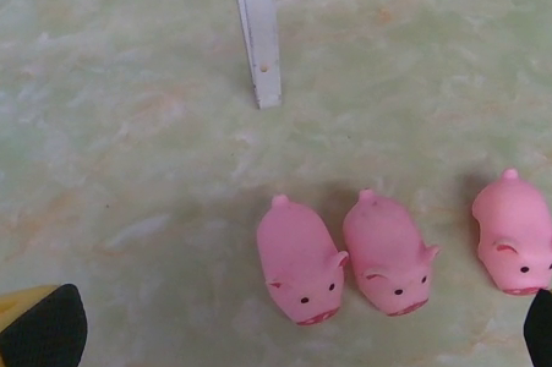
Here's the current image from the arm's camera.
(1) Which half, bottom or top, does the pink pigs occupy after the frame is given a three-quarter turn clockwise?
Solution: top
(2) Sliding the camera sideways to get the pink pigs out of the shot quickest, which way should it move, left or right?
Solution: left
